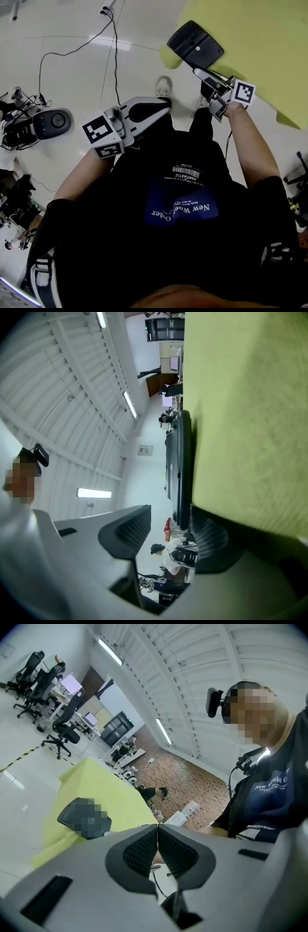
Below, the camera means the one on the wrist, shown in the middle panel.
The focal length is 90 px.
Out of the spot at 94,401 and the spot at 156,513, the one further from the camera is the spot at 156,513.
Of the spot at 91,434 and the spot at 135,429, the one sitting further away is the spot at 135,429.
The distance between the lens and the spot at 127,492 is 3.29m.
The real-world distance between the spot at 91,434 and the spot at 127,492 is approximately 2.19m.
